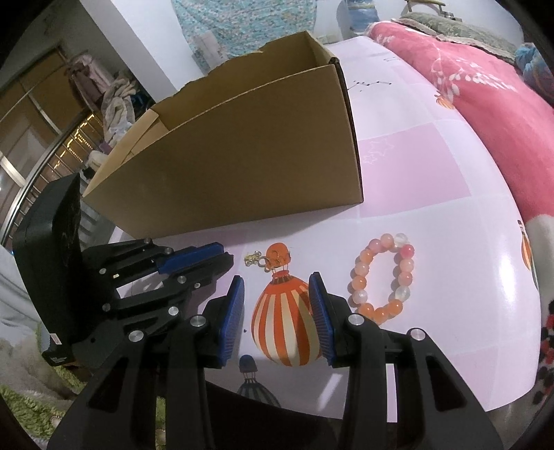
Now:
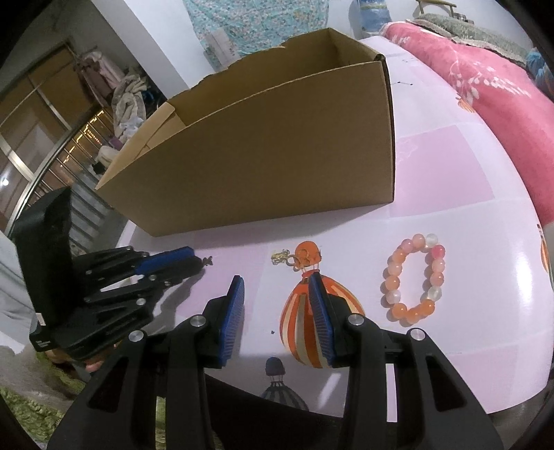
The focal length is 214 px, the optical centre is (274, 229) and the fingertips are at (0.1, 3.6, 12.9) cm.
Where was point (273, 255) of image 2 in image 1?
[246, 257]
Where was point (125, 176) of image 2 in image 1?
[112, 181]
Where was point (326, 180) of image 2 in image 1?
[294, 183]
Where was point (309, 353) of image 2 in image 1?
[278, 351]
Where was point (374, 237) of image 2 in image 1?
[343, 238]
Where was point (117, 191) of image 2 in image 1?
[105, 196]
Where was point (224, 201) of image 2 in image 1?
[201, 205]
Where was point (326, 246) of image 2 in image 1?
[296, 247]
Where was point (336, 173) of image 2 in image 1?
[303, 175]
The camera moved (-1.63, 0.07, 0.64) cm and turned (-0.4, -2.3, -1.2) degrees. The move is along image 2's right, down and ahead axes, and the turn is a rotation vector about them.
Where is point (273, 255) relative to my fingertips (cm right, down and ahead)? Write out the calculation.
Match in image 1: (246, 257)
Lens distortion: small
With the camera's turn undone = (246, 257) rotated by (0.4, 2.3, 1.2) degrees = (254, 255)
Shift in x = 254 - 273 = -19 px
Pixels from centre = 254 - 274 = -20 px
Depth = (focal length * move right - pixels from centre * move ahead) / shift = (214 * (-1.63) - (-20) * 0.64) / (-19) = (-348.82 - (-12.8)) / (-19) = -336.02 / (-19) = 17.7 cm
Right of the camera = (x - centre x) * depth / focal length = (273 - 274) * 17.7 / 214 = -0.1 cm
Down from the camera = (y - centre y) * depth / focal length = (255 - 229) * 17.7 / 214 = 2.2 cm
Offset = (right, down, depth) - fingertips = (-0.1, 2.2, 17.7) - (0.1, 3.6, 12.9) = (-0.2, -1.4, 4.8) cm
Would the fingertips close on that exact spot? no
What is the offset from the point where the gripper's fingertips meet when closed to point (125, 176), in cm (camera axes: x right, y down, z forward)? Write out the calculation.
Match in image 1: (112, 181)
Lens distortion: too large to triangulate
Depth ~ 15.2 cm
Right of the camera ~ -13.3 cm
Down from the camera ~ -4.7 cm
Offset = (right, down, depth) - fingertips = (-13.3, -4.7, 15.2) - (0.1, 3.6, 12.9) = (-13.4, -8.3, 2.3) cm
Would the fingertips close on that exact spot? no
